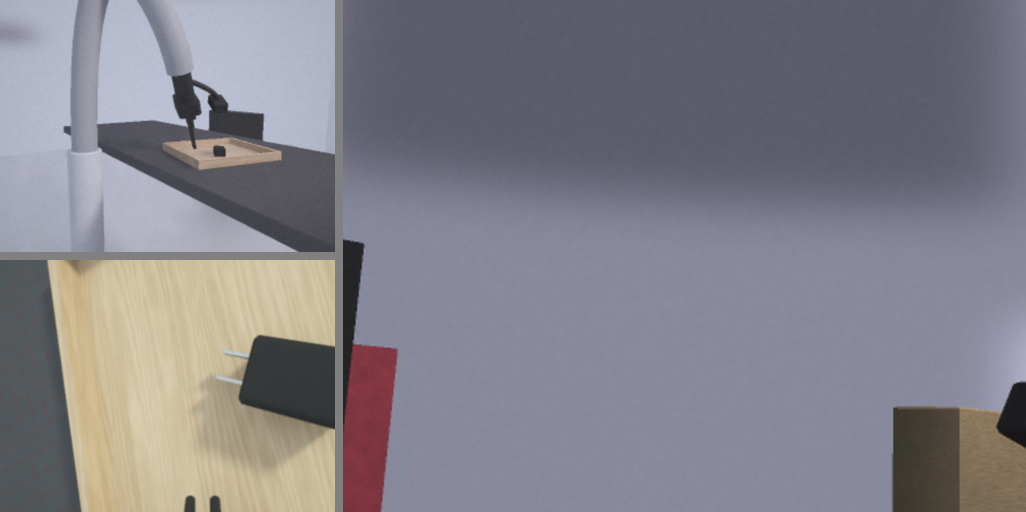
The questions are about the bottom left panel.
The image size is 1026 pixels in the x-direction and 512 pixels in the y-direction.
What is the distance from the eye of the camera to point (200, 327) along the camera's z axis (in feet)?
0.47

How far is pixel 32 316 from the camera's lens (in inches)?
8.81

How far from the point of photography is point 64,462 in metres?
0.19

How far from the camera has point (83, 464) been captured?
15.3cm

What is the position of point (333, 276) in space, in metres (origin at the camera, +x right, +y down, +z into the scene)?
(0.076, -0.051, 0.110)

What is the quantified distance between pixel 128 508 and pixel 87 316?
0.13 metres

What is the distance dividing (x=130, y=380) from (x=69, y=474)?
8.7 cm

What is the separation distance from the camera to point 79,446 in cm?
15.6

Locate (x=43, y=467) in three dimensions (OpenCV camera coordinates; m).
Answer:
(-0.094, 0.063, 0.204)

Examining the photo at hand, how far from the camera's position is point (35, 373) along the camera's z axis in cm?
21.7

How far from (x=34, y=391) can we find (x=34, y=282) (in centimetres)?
9.0

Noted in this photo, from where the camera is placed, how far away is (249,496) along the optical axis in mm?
121

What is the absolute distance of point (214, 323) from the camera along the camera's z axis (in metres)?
0.14

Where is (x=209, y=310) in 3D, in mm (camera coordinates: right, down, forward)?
(24, -41, 140)

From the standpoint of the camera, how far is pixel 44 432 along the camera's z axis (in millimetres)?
206
